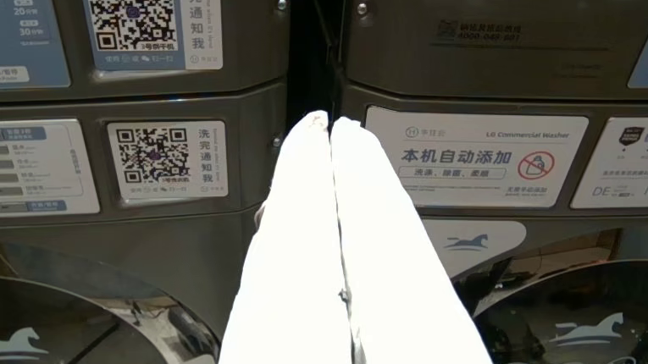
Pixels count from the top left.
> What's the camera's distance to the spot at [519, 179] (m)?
About 0.531 metres from the camera.
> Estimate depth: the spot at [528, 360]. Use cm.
The spot at [528, 360] sits about 75.5 centimetres away.
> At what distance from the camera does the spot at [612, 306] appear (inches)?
Looks like 27.9 inches.
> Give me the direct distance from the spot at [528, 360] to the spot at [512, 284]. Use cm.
~17.2 centimetres
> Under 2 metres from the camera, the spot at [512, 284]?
yes
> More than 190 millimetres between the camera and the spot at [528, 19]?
yes
